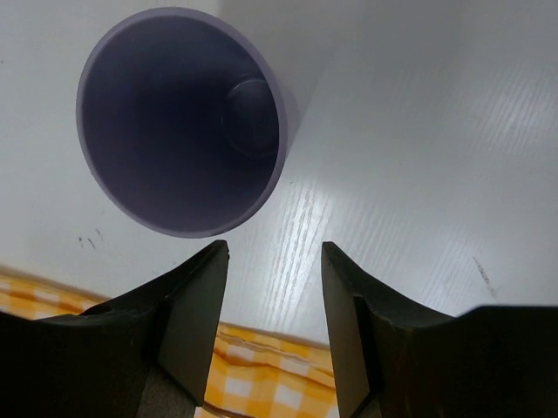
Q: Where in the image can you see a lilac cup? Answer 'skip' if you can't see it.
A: (x=179, y=122)
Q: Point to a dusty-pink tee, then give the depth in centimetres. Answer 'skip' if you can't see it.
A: skip
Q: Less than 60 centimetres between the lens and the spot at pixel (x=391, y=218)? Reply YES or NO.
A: YES
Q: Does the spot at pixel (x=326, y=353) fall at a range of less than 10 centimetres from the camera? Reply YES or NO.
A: NO
